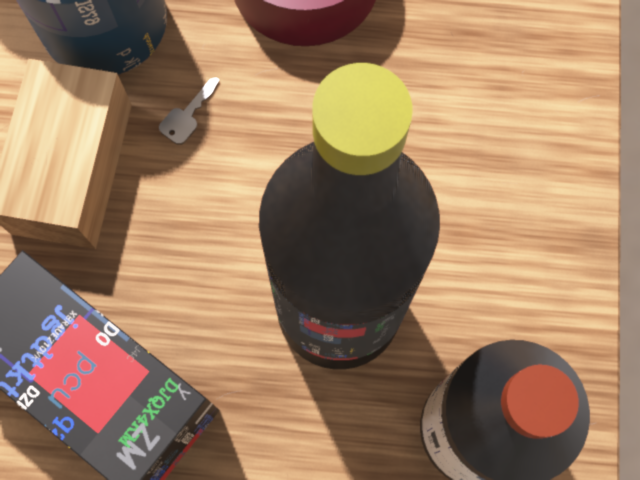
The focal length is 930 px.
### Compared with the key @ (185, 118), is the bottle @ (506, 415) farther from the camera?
no

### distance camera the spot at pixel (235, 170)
The camera is 591 millimeters from the spot at pixel (235, 170).

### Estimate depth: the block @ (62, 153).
About 544 millimeters.

